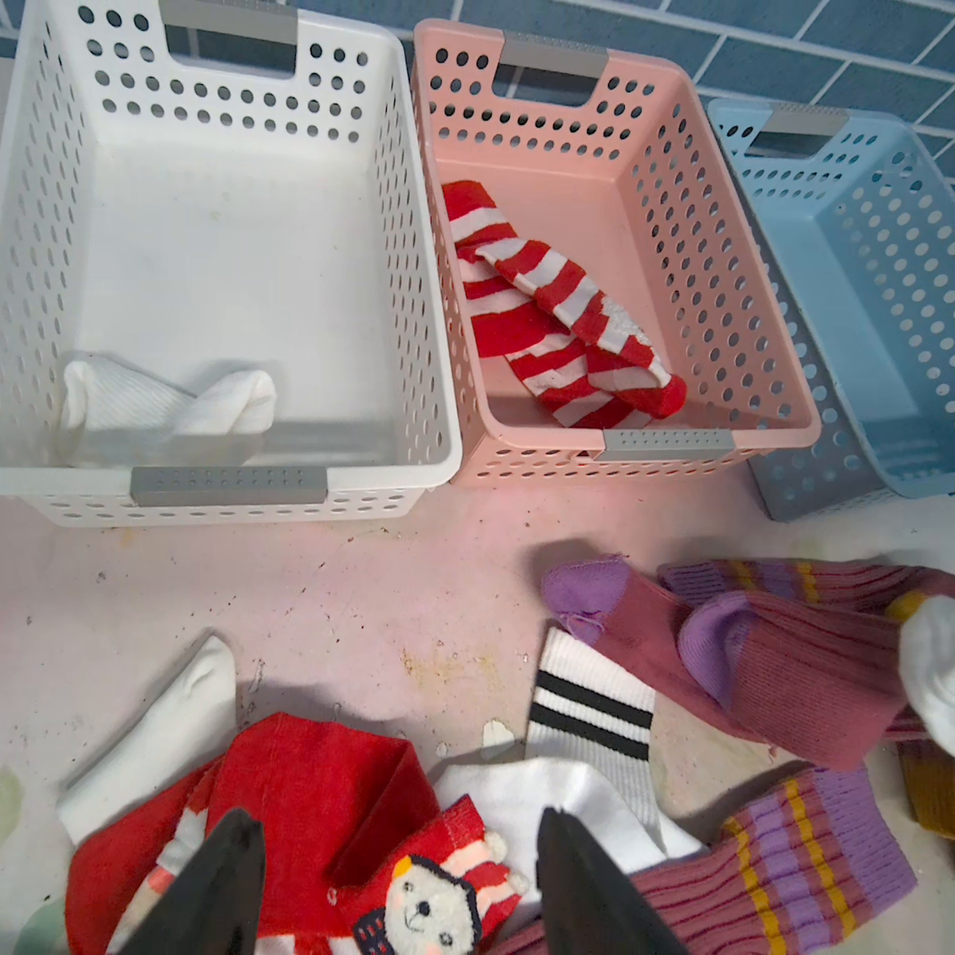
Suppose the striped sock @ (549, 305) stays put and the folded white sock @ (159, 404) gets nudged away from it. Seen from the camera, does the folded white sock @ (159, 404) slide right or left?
left
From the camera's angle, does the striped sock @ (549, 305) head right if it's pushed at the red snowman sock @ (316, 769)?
no
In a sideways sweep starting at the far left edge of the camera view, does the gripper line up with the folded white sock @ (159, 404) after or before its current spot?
before
